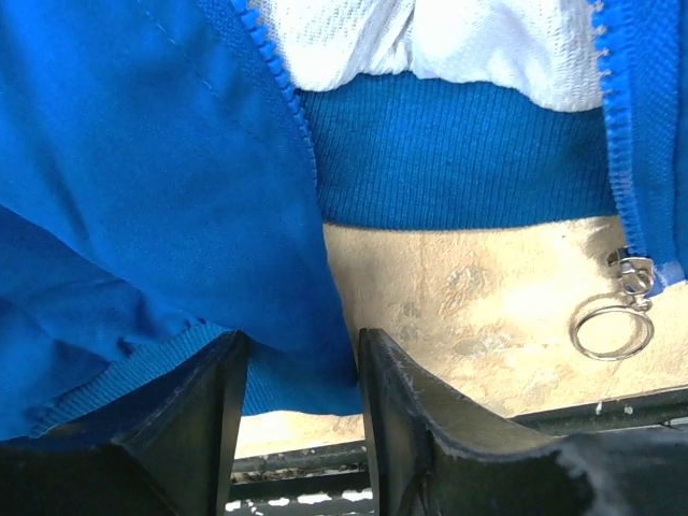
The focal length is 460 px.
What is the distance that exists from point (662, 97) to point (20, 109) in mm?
102

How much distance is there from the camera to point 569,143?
10.4 cm

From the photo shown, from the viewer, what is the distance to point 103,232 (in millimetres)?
87

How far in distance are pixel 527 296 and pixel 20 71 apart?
0.431 feet

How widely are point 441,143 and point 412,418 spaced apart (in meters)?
0.06

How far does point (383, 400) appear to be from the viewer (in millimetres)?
98

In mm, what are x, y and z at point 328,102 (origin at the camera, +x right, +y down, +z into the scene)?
(-4, -35, 106)

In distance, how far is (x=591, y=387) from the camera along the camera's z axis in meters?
0.15

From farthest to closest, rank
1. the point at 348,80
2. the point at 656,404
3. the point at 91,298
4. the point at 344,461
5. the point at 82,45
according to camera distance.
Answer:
the point at 344,461, the point at 656,404, the point at 91,298, the point at 348,80, the point at 82,45

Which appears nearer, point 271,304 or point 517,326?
point 271,304

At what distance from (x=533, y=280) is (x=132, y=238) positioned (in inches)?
4.26

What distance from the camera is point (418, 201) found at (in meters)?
0.12

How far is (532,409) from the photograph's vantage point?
0.15 metres

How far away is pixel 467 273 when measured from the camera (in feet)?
0.45

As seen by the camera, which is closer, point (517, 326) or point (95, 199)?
point (95, 199)

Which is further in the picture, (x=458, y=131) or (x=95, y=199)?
(x=458, y=131)

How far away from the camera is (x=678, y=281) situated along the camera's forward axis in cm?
12.4

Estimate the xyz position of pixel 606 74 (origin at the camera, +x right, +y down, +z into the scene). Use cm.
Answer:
(4.0, -2.8, 7.2)

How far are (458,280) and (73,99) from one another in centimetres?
10.7

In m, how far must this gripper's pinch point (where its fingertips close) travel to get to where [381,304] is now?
0.03

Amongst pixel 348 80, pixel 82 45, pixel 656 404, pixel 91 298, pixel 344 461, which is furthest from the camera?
pixel 344 461

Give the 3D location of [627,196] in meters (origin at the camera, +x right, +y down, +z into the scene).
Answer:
(0.059, -0.013, 0.097)

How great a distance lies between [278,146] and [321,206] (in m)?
0.03

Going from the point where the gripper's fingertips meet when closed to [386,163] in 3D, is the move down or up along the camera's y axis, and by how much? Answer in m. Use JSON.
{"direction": "up", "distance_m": 0.050}

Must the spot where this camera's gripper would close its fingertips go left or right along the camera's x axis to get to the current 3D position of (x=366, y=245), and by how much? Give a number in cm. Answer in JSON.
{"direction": "right", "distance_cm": 1.9}

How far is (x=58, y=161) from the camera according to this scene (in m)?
0.08

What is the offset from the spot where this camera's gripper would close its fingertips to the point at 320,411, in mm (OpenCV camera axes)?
(5, 25, 7)
